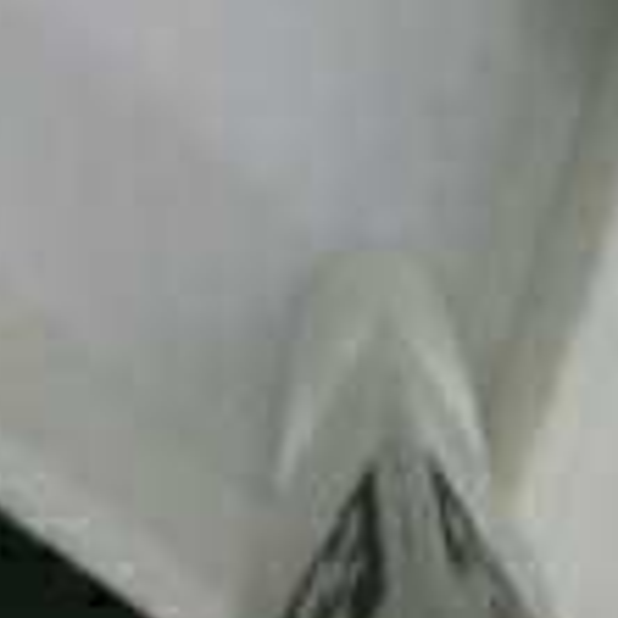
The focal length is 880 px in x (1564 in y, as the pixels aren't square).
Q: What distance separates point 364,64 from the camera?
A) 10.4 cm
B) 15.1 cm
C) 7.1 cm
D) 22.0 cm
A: B) 15.1 cm
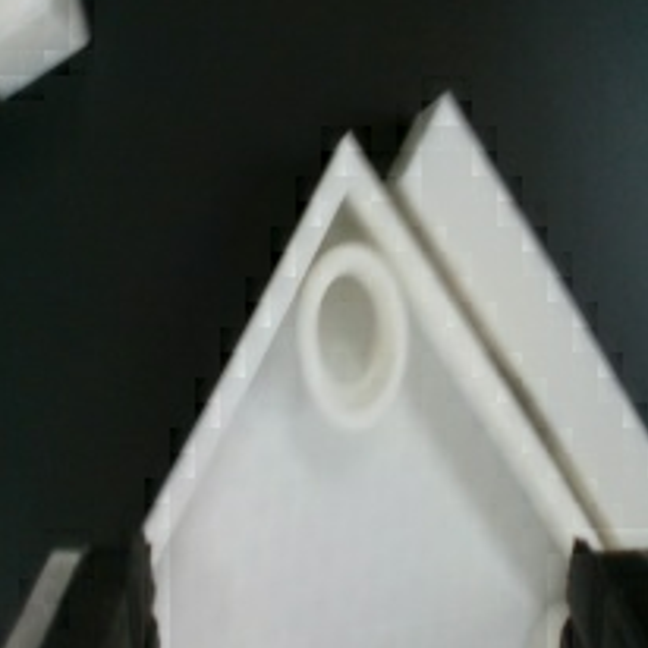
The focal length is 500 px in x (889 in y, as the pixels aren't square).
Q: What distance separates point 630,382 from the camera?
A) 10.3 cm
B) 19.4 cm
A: B) 19.4 cm
